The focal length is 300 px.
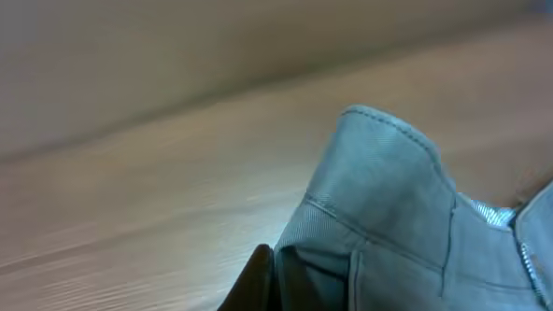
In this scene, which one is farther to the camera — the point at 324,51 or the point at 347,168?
the point at 324,51

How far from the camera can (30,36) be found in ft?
0.88

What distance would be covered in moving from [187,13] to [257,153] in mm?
171

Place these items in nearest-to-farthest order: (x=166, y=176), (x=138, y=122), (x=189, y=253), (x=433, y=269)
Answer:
(x=433, y=269) → (x=189, y=253) → (x=166, y=176) → (x=138, y=122)

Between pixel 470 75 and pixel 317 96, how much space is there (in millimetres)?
191

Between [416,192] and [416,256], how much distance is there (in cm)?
6.6

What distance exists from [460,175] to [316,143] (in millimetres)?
161

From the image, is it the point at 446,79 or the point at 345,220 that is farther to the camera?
the point at 446,79

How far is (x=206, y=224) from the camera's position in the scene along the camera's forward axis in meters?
0.35

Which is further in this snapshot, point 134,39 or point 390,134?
point 390,134

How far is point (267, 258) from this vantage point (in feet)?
0.27

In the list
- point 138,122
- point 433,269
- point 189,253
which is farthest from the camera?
point 138,122

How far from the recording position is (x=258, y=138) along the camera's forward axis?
379mm

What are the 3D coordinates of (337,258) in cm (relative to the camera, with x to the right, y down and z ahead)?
(6.4, 10.7, 31.7)

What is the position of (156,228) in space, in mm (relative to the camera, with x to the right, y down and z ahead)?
(-140, 85, 353)

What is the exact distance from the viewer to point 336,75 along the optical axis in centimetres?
39.8

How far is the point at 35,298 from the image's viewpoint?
0.34 meters

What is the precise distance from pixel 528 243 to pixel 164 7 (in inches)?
16.65

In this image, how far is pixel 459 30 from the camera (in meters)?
0.40

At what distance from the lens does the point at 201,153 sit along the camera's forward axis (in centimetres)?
38.1

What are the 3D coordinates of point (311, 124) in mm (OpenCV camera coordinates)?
(43, -38, 376)

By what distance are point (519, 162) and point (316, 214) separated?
0.752 feet

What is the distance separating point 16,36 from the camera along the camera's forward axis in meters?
0.27
